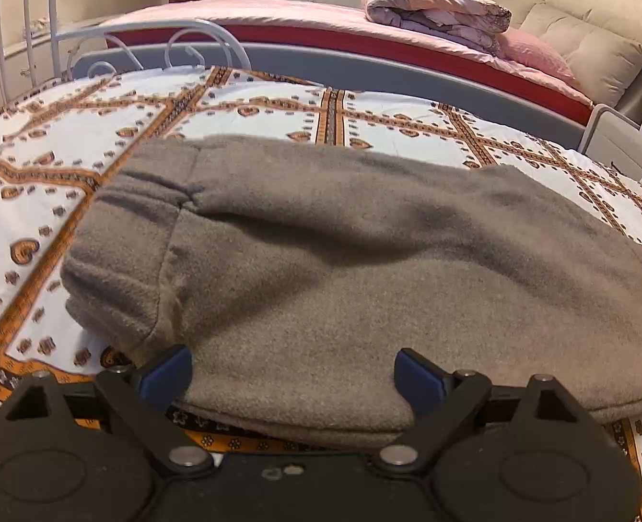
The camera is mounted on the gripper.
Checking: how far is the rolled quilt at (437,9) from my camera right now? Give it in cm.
Roughly 102.6 cm.

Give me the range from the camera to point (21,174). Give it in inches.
10.3 in or so.

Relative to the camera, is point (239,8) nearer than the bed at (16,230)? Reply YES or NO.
NO.

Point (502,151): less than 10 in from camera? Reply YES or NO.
NO.

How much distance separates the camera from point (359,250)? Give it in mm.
199 mm, roughly.

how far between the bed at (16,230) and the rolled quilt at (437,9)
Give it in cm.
Around 139.3 cm.

